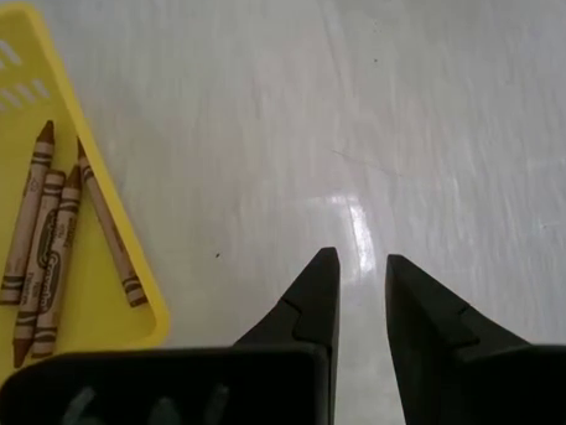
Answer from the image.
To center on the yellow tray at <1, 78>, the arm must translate left.
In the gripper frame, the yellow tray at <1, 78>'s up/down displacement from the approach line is 4.5 cm up.
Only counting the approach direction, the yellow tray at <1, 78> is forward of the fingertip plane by 9.9 cm.
